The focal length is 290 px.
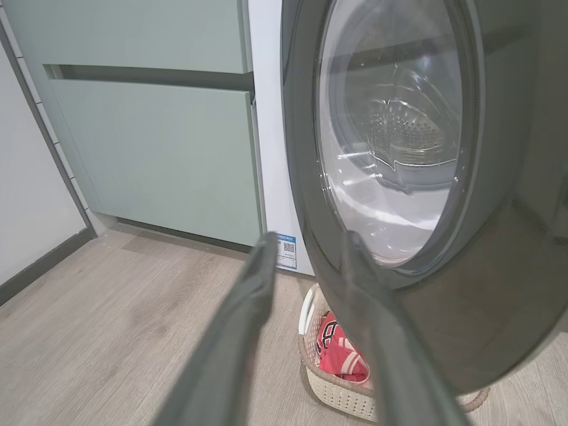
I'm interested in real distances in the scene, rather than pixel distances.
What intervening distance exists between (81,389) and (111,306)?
0.204 meters

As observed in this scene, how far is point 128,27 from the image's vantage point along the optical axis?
0.543m

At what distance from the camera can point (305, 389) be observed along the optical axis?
1.808 feet

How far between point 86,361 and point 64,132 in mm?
554

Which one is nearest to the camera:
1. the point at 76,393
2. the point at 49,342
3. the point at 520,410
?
the point at 520,410

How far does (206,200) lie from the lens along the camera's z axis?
2.407 ft

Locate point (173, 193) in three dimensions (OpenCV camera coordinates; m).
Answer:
(-0.275, -0.048, 0.764)

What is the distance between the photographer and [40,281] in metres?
0.860

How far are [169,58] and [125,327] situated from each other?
595 mm

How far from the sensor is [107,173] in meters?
0.819

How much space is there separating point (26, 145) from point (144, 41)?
1.557 feet

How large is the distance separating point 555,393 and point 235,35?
2.863 feet

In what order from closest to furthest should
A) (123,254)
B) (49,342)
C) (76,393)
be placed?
(76,393) < (49,342) < (123,254)

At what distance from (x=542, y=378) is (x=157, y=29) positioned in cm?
98.2

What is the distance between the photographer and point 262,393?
556 mm

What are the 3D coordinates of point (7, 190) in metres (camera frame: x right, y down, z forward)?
(-0.678, -0.056, 0.765)

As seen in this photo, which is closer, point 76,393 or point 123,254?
point 76,393

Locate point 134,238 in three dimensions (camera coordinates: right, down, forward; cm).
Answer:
(-47.9, 8.3, 100.0)

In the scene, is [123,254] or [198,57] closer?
[198,57]

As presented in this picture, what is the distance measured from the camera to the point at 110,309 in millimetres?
769

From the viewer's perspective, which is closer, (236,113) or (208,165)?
(236,113)

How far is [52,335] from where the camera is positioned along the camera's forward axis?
0.718 m

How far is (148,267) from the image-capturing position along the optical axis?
2.899ft
